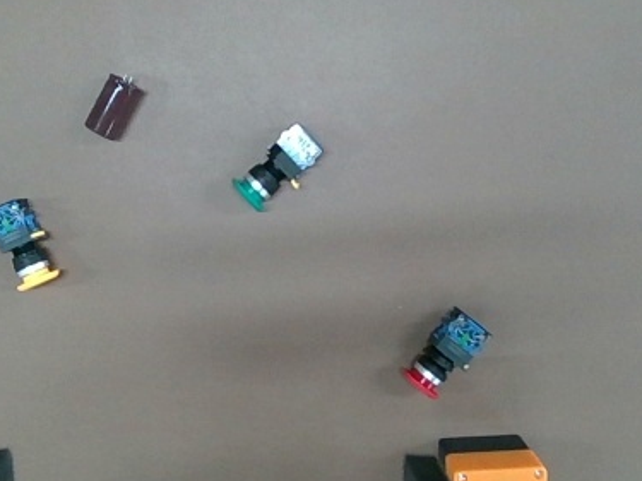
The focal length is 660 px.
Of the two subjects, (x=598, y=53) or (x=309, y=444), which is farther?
(x=309, y=444)

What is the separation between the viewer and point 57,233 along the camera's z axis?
1.926 ft

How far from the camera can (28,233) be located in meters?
0.561

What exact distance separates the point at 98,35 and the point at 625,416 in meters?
0.588

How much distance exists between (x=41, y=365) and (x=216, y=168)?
25.1 cm

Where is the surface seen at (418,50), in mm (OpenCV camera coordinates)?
(83, -163, 575)

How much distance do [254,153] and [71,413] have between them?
0.303 m

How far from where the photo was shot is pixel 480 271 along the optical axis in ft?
1.996

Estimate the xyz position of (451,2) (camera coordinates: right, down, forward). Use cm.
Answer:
(10.9, -20.3, 57.0)

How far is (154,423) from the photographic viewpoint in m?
0.619

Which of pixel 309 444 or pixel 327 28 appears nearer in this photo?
pixel 327 28

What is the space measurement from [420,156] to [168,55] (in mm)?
237

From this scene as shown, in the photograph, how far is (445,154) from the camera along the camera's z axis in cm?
59.1

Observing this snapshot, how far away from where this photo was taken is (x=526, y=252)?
60.7 centimetres

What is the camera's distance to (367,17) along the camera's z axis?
56.9cm

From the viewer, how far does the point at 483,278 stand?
23.99 inches

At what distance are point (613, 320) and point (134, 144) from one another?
458 mm

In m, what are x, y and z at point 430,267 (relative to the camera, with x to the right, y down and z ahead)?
(0.096, 0.024, 0.606)

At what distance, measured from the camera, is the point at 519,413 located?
24.83 inches

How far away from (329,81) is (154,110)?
6.12 inches

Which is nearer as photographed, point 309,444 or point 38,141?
point 38,141
